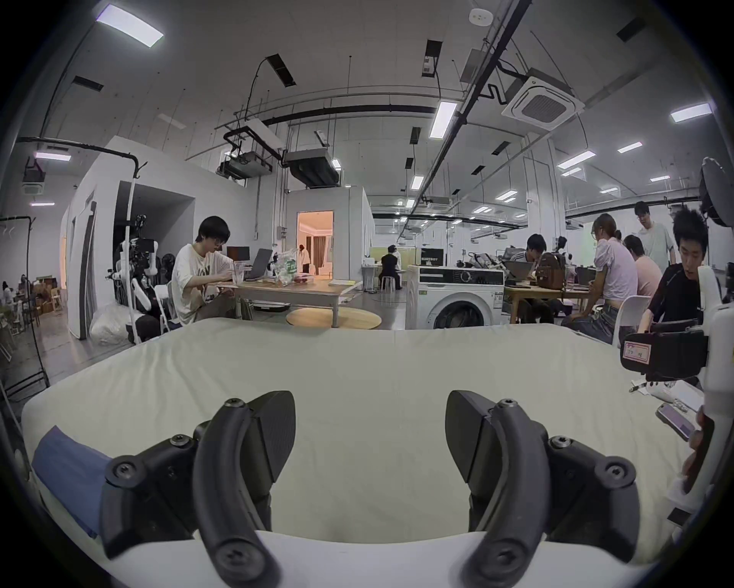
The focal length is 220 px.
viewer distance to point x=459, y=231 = 7.37 m
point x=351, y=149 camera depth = 6.55 m
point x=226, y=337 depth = 0.74 m
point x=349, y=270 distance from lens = 6.24 m
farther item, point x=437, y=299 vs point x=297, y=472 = Point x=437, y=299
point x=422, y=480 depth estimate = 0.22 m
